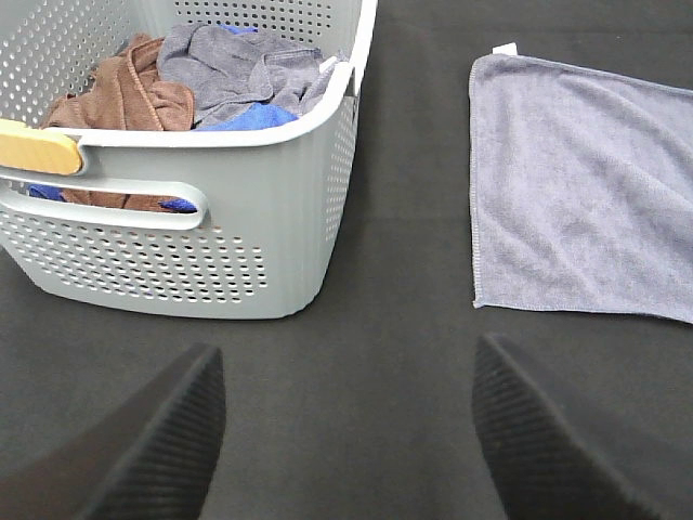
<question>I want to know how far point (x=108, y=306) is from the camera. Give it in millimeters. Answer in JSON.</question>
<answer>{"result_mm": 402}</answer>
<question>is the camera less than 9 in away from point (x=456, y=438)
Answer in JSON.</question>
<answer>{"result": false}</answer>
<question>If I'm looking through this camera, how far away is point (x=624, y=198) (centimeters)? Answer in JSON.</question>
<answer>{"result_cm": 49.2}</answer>
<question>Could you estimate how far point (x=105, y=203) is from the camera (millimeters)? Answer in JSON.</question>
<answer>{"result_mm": 408}</answer>
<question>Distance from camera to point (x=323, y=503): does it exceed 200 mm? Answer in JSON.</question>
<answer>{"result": true}</answer>
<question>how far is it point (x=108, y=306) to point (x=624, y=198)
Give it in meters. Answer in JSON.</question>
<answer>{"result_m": 0.449}</answer>
